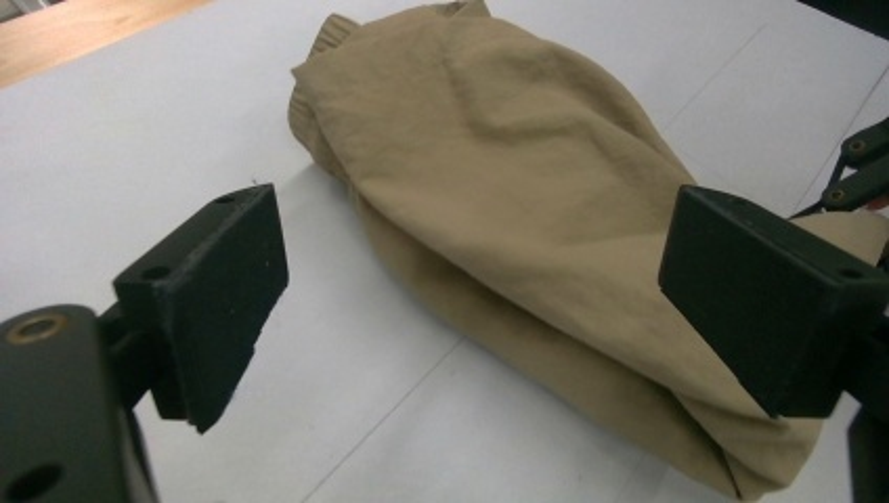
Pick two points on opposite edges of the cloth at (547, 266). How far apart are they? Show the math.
Physical span ~ 13.1 cm
Endpoints: (490, 350), (648, 120)
Span in pixels = sqrt((648 - 490)**2 + (350 - 120)**2) = 279 px
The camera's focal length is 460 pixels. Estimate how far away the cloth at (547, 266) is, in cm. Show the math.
Depth = focal length * physical span / span in pixels = 460 * 13.1 / 279 = 21.6 cm
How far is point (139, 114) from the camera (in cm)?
26.8
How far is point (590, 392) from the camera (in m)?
0.192
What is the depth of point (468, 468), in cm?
18.8
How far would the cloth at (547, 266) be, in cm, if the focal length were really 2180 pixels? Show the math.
Depth = focal length * physical span / span in pixels = 2180 * 13.1 / 279 = 102.4 cm
